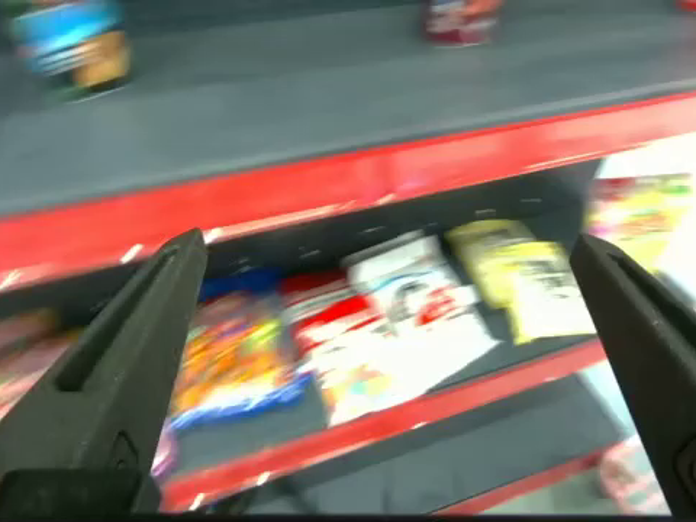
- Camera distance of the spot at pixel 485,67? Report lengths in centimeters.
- Depth: 43.0 cm.
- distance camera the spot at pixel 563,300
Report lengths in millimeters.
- Roughly 720 mm from the viewpoint.
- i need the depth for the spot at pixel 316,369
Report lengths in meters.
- Maybe 0.640 m.
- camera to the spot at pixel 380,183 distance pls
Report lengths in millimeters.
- Estimated at 346 mm.
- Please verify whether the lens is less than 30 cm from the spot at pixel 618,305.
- yes
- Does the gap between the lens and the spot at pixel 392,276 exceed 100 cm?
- no
